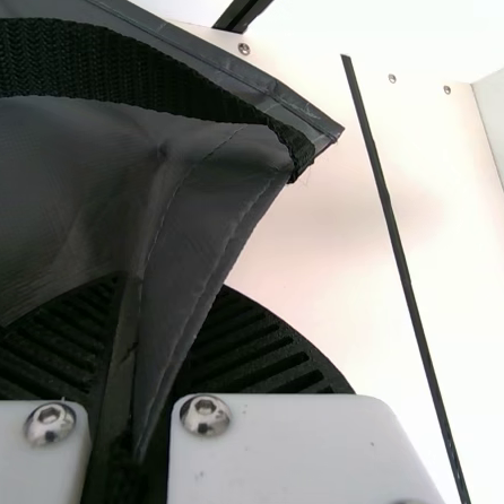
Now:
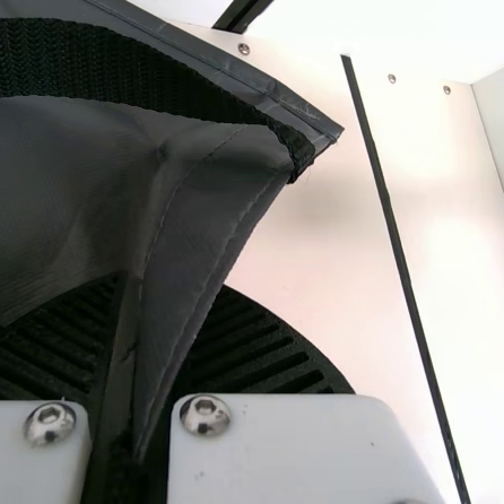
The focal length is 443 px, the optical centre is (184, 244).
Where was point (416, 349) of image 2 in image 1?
[416, 349]
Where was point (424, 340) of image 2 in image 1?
[424, 340]
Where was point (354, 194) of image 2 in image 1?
[354, 195]
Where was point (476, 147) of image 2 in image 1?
[476, 147]
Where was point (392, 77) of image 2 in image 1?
[392, 77]
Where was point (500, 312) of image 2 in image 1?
[499, 312]
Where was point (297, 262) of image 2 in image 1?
[297, 263]
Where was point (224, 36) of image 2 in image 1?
[224, 36]
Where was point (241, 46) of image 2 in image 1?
[241, 46]
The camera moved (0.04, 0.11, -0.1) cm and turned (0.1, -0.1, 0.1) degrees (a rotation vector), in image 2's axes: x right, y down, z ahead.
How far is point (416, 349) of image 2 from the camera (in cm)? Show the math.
Same point in image 1: (416, 349)
Lens distortion: small
Corrected for the turn = (416, 349) rotated by (-0.1, 0.1, -0.1) degrees = (417, 350)
Shift in x = 417 − 416 = 1 px, too small to triangulate
Depth ≈ 49.0 cm
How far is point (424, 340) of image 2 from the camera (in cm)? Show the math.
Same point in image 1: (424, 340)
Lens distortion: small
Corrected for the turn = (424, 340) rotated by (-0.1, 0.1, -0.1) degrees = (425, 340)
Shift in x = 425 − 424 = 1 px, too small to triangulate
Depth ≈ 50.0 cm
